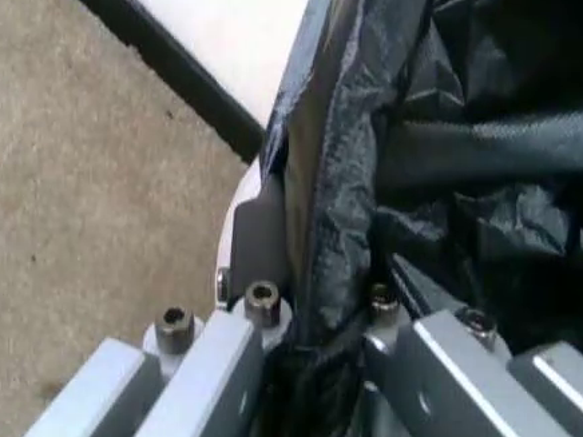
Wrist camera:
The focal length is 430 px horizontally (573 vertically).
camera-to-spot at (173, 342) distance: 9.1 cm
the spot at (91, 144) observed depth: 45.6 cm
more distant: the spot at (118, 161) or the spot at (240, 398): the spot at (118, 161)
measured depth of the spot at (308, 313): 9.3 cm
